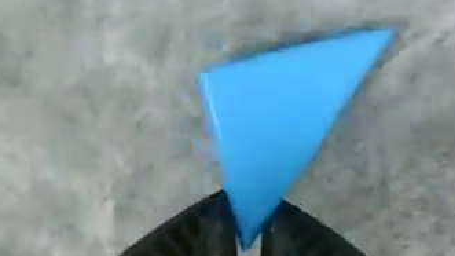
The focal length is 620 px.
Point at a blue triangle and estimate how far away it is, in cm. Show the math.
Pixel: (281, 105)
Endpoints: (215, 68), (321, 141)
Span in the image = √((321 − 215)² + (141 − 68)²) = 129 px
Real span ≈ 2.3 cm
Distance = focal length × real span ÷ span in the image = 620 × 2.3 ÷ 129 = 11.1 cm
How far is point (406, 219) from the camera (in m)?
0.132
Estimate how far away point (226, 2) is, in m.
0.110
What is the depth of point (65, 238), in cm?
13.1
